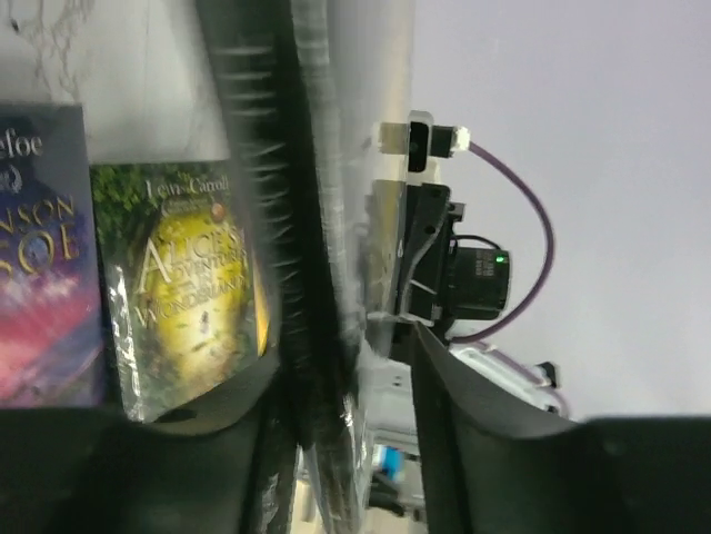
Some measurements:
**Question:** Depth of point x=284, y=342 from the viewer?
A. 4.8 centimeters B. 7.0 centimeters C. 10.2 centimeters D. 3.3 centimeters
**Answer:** C

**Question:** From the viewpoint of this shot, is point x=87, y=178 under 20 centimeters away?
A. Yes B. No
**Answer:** B

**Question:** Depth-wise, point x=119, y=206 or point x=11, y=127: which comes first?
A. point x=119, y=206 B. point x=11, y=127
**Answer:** B

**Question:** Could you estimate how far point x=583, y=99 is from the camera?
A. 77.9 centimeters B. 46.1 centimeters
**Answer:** A

